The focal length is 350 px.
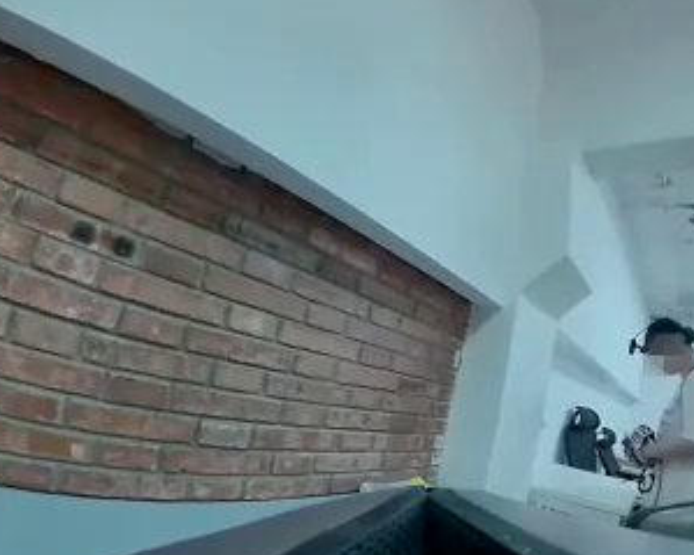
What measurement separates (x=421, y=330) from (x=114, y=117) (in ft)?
3.000

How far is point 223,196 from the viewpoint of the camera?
0.696 m

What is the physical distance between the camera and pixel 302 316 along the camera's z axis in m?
0.795

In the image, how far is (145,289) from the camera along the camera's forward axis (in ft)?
1.966

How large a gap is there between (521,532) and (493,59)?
4.781 ft

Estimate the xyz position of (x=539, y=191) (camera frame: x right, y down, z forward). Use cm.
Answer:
(69.1, -33.5, 116.0)

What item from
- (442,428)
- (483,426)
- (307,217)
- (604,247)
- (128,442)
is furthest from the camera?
(604,247)

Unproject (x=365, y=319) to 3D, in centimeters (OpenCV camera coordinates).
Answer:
(4.7, 10.8, 90.9)

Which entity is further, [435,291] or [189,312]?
[435,291]

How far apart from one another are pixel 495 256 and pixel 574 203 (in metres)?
0.369

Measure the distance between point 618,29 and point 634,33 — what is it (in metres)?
0.100

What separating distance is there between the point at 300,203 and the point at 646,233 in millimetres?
3589

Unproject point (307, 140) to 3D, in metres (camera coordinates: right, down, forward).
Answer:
(-0.078, -0.257, 0.658)

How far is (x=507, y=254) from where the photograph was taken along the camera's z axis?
1.122 m

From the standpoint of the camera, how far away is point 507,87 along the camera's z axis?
1.182m

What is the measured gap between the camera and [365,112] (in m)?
0.748

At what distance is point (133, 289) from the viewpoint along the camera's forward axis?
1.924 ft

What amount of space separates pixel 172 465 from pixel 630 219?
12.336 feet

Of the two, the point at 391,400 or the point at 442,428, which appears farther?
the point at 442,428

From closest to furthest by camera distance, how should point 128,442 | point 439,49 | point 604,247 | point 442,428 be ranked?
point 128,442 → point 439,49 → point 442,428 → point 604,247

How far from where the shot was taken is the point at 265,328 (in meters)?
0.739

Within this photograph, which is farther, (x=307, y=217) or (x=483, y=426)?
(x=483, y=426)

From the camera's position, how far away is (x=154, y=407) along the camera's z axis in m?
0.588
